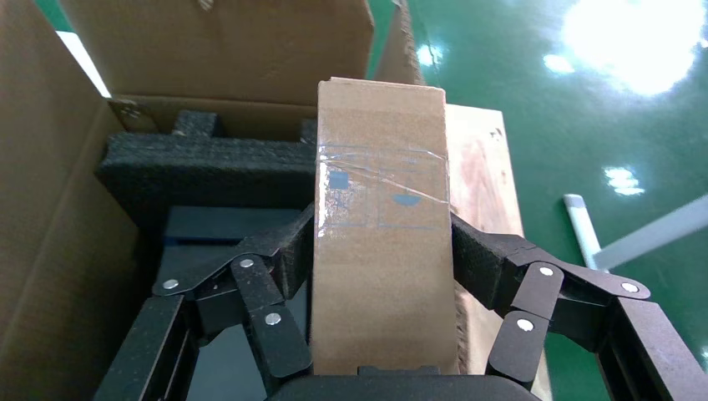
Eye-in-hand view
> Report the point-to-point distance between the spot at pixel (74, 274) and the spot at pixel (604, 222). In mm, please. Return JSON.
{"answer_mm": 1568}
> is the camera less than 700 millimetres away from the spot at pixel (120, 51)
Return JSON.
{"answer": true}
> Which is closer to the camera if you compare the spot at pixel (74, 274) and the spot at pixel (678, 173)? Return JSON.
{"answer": "spot at pixel (74, 274)"}
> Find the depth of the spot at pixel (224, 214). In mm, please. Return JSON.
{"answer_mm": 421}
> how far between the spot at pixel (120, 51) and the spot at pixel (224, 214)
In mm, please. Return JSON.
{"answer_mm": 190}
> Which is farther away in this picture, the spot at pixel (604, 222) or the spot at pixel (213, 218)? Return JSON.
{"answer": "spot at pixel (604, 222)"}
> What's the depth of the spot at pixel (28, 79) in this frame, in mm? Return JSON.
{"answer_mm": 288}
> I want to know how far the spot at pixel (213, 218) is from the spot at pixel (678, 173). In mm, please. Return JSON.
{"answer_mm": 1890}
